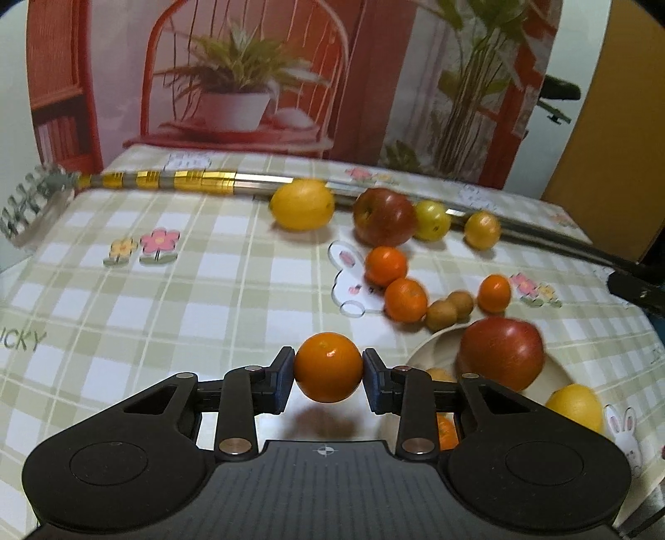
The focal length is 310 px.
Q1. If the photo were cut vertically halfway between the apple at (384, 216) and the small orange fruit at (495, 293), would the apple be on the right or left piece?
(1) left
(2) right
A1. (1) left

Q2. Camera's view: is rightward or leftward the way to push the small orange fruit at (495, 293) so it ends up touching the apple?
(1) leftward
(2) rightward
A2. (1) leftward

